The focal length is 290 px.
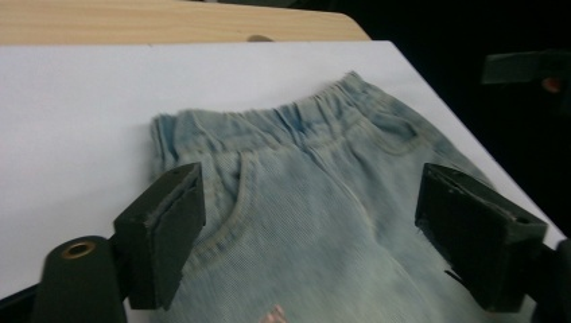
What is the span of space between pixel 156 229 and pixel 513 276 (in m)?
0.079

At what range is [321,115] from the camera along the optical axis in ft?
0.884

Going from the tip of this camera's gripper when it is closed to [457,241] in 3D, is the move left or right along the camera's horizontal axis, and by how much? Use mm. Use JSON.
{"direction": "right", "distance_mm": 35}

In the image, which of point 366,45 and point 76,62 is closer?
point 76,62

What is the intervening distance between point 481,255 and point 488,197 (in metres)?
0.014

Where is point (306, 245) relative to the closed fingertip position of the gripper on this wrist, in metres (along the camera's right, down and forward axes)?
(0.004, 0.046, 0.072)

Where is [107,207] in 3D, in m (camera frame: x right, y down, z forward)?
(-0.106, 0.027, 0.172)

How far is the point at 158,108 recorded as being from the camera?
22.5 cm

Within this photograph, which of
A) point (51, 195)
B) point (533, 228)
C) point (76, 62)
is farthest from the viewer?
point (76, 62)

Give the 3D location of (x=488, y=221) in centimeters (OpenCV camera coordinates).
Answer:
(4.7, 1.4, 6.7)

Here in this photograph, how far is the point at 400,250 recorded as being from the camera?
9.25 inches

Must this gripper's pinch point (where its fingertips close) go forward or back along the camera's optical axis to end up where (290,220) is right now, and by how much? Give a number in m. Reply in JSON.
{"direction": "forward", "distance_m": 0.075}

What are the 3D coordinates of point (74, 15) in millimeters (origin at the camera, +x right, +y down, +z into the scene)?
(-193, -134, 266)

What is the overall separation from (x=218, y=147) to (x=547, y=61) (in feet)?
0.867

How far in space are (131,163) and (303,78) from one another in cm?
20.7

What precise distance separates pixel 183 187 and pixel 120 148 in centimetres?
14.4

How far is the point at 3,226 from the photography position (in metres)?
0.147

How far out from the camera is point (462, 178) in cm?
8.0

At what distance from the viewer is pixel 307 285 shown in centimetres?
17.4

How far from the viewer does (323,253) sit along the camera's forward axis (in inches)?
7.45

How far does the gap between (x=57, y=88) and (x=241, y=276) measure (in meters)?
0.179

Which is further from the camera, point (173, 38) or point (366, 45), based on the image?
point (366, 45)

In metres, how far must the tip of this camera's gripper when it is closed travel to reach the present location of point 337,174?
0.131

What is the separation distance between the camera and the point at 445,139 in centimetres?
32.6

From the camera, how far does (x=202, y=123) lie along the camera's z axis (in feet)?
0.658

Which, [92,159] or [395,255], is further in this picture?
[395,255]

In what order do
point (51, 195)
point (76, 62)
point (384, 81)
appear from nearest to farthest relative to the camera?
point (51, 195), point (76, 62), point (384, 81)
